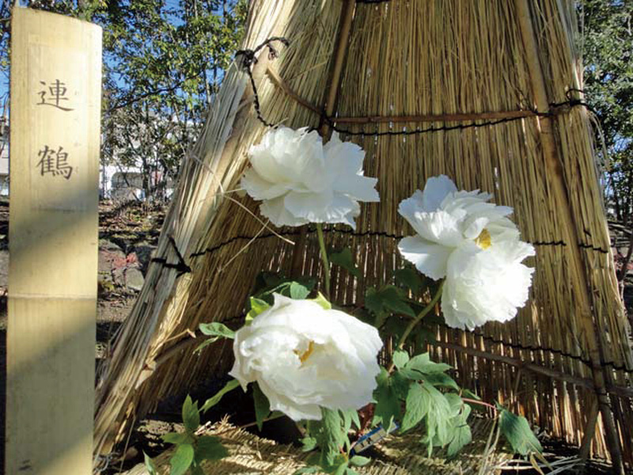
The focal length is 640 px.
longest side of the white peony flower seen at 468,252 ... 173 mm
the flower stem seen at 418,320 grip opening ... 7 mm
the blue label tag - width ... 16 mm
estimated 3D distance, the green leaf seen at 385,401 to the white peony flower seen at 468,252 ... 180 mm
